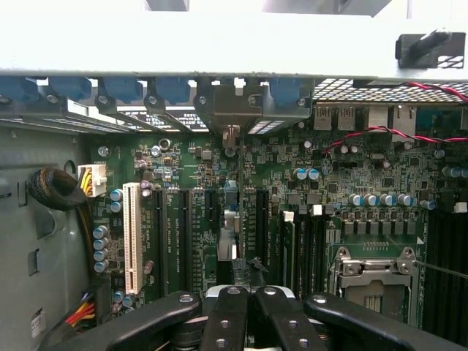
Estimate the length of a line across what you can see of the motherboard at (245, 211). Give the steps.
True size ~ 27.3 cm
Opposite edges: (93, 206), (427, 218)
Apparent size = sqrt((427 - 93)**2 + (218 - 206)**2) = 334 px
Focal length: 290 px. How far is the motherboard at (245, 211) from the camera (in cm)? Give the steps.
Depth = focal length * true size / apparent size = 290 * 27.3 / 334 = 23.7 cm
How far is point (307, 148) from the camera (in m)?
0.22
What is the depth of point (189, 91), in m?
0.11
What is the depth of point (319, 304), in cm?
9.5
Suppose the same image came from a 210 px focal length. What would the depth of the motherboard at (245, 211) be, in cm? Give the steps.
Depth = focal length * true size / apparent size = 210 * 27.3 / 334 = 17.2 cm
